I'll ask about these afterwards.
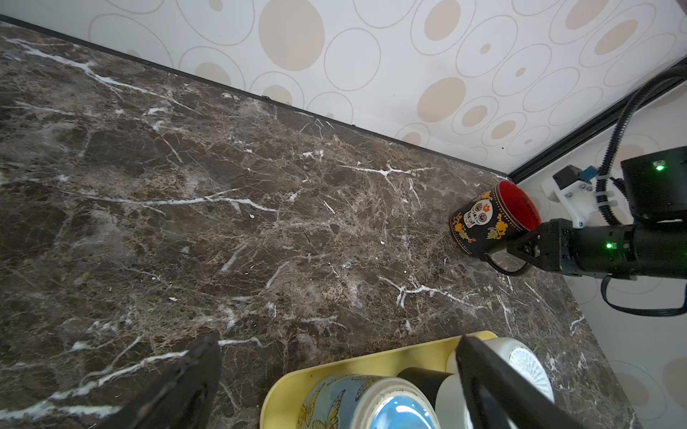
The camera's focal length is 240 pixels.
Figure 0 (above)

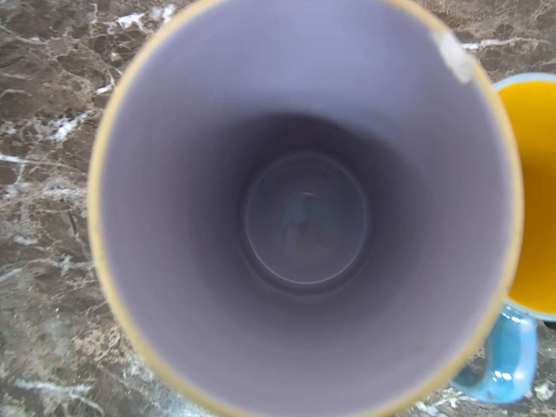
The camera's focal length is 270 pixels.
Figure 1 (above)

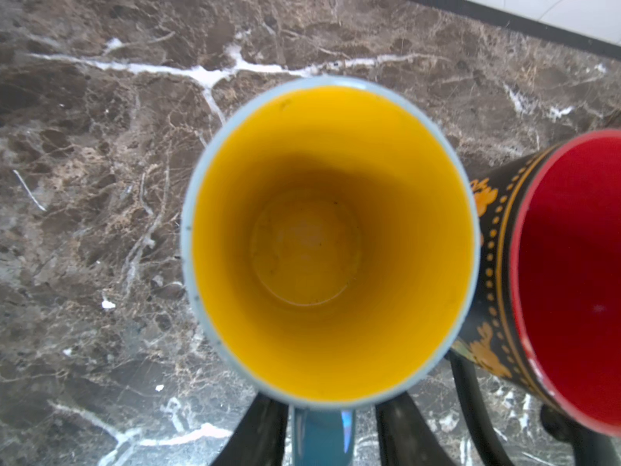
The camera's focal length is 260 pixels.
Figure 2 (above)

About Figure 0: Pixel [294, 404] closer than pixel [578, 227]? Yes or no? Yes.
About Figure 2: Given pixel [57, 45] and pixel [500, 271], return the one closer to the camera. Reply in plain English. pixel [500, 271]
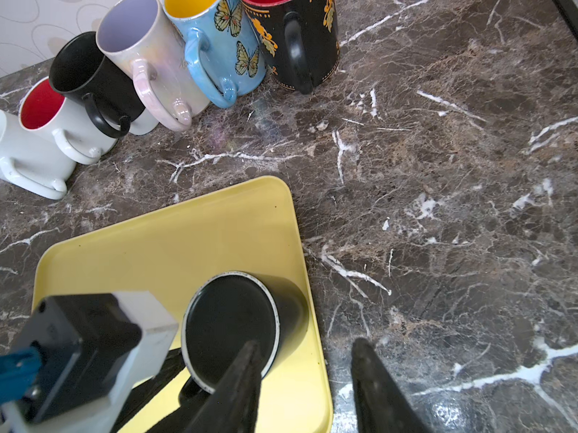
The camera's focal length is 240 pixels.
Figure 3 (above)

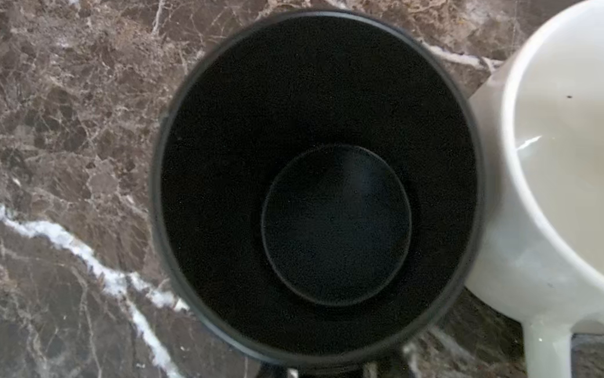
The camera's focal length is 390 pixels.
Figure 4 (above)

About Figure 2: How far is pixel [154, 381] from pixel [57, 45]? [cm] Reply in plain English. I get 20.6cm.
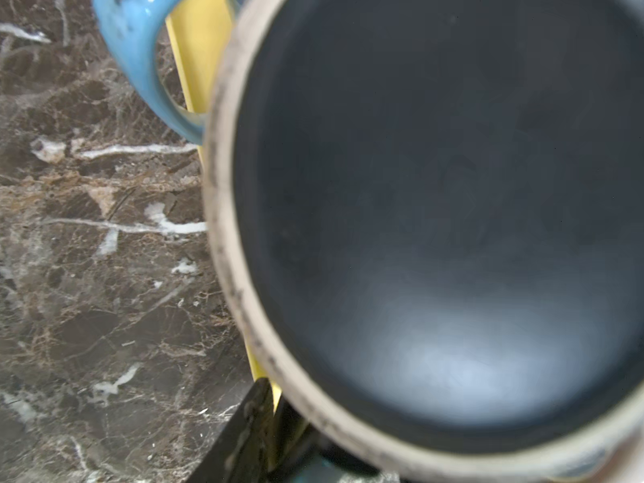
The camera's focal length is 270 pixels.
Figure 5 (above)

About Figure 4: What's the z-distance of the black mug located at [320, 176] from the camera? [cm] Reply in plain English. Roughly 14.6cm from the viewpoint.
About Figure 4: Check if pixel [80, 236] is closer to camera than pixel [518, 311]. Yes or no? No.
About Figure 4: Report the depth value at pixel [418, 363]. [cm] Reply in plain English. The depth is 16.9cm.
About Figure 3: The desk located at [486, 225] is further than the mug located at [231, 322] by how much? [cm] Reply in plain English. Close to 5.4cm.
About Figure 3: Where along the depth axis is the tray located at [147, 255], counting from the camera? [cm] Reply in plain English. 33.9cm or so.
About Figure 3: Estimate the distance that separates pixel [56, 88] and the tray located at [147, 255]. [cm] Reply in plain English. The distance is about 22.3cm.
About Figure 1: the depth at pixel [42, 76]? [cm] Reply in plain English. 22.5cm, roughly.
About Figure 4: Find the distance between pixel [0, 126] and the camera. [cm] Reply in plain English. Close to 22.3cm.
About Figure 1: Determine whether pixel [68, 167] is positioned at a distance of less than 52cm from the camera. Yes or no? Yes.
